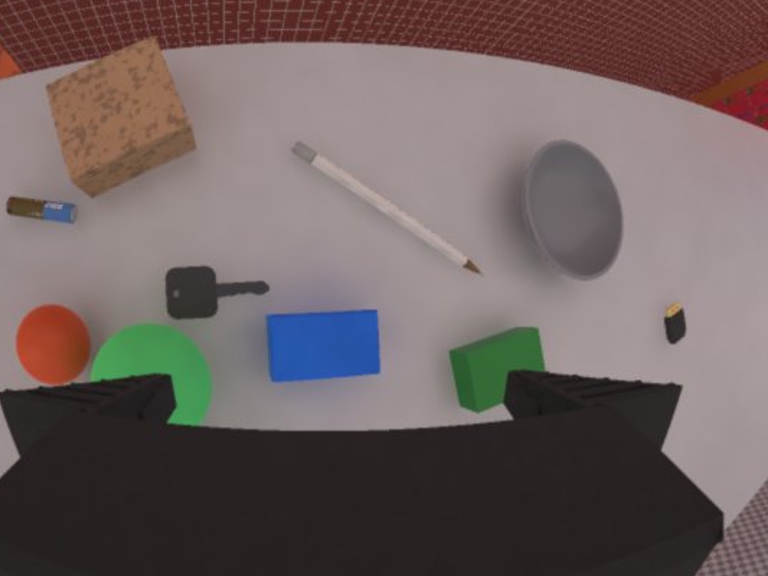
Between the block located at (323, 344) and the battery, the closer to the fingers is the block.
The fingertips lie closer to one of the ball located at (160, 356) and the key: the ball.
The gripper's remaining advance to be level with the box located at (118, 118) is 7.1 centimetres.
To bring the fingertips to the pencil, the gripper must move 2.5 centimetres to the right, 5.0 centimetres up and 11.6 centimetres forward.
The three-part move needed to put the fingertips on the spot at (330, 317) is 0.4 centimetres to the left, 0.1 centimetres up and 7.2 centimetres forward.
